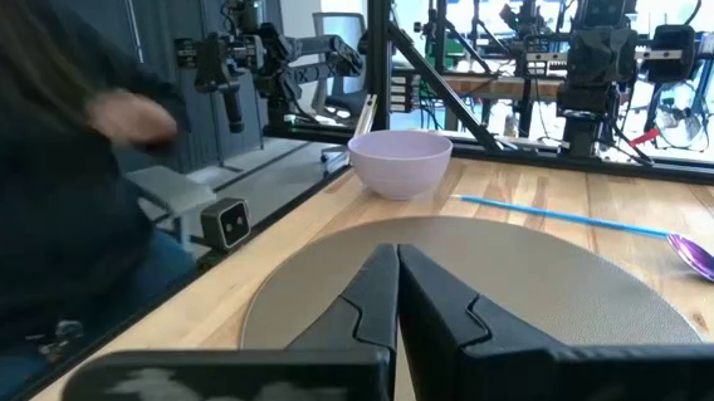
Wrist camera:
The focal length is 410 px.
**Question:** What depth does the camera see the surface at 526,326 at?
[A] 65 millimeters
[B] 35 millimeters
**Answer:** A

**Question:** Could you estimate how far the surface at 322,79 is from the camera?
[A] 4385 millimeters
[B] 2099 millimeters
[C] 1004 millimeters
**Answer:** C

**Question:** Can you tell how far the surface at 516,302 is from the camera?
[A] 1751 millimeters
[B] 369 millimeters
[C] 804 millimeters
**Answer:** B

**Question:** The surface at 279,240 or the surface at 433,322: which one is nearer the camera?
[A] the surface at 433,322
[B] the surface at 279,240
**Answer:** A

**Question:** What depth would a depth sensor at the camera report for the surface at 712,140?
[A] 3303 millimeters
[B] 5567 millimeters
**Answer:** A

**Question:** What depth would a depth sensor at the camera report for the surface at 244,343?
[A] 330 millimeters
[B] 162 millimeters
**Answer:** A

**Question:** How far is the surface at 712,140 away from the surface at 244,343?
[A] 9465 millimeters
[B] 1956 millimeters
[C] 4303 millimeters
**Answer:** C

